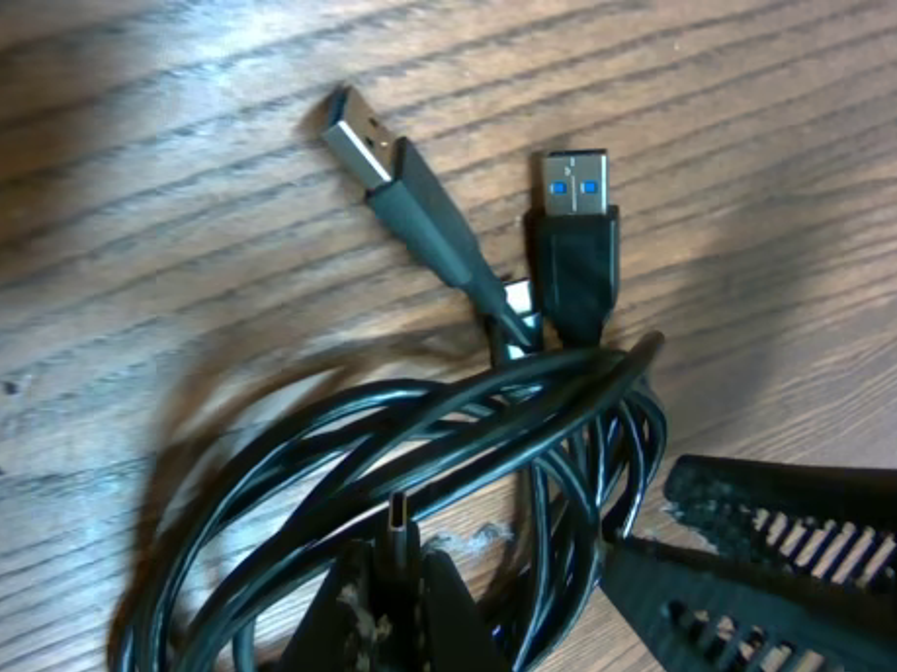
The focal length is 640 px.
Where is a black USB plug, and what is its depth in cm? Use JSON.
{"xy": [577, 221], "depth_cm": 12.9}
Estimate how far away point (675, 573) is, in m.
0.135
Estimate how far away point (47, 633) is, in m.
0.122
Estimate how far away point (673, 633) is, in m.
0.137
